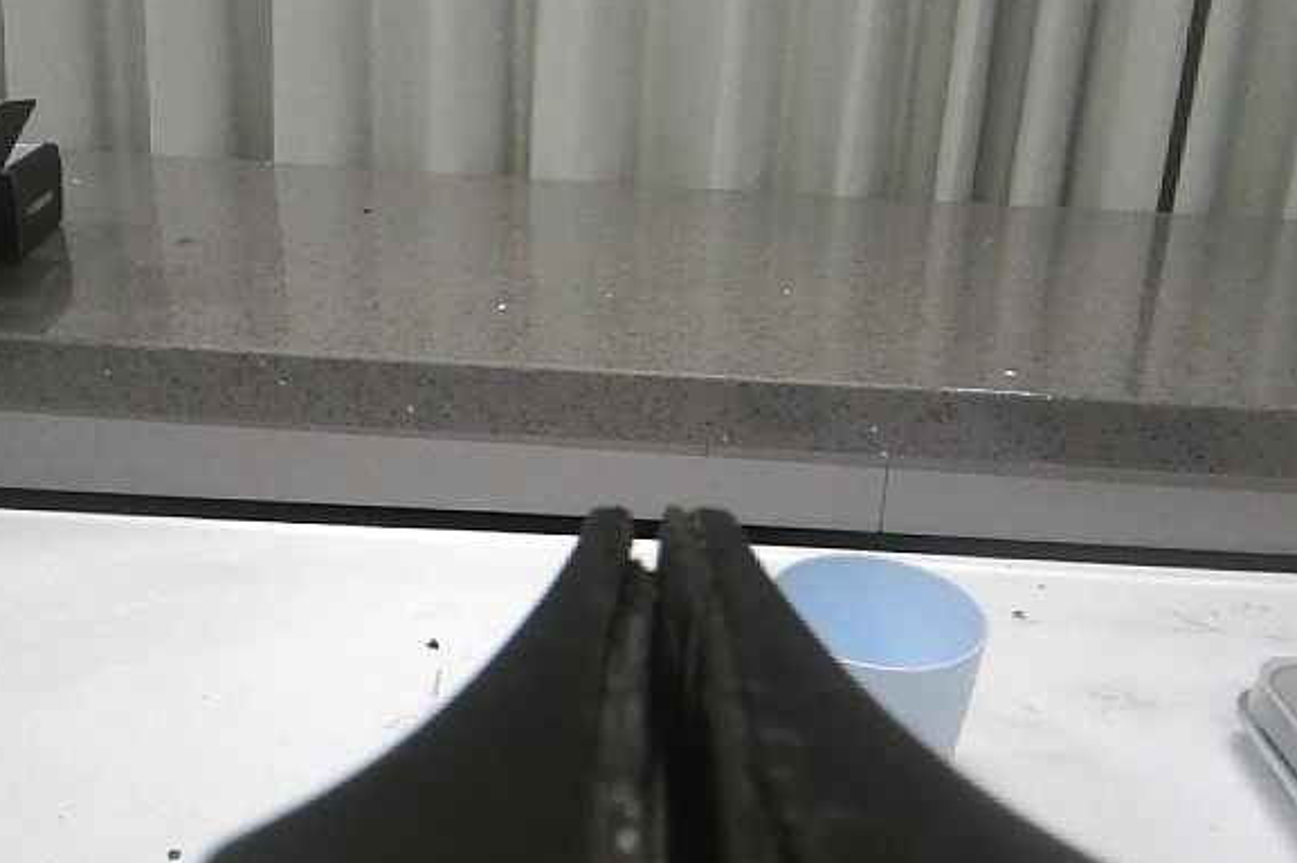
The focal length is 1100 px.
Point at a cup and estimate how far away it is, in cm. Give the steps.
Position in the image: (907, 632)
Edge pixels: (829, 555), (970, 697)
Size in pixels = sqrt((970 - 829)^2 + (697 - 555)^2) = 200 px
True size: about 7.6 cm
Depth = focal length * true size / size in pixels = 1100 * 7.6 / 200 = 41.8 cm
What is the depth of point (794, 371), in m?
0.601
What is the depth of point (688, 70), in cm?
118.7
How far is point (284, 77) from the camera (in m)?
1.146
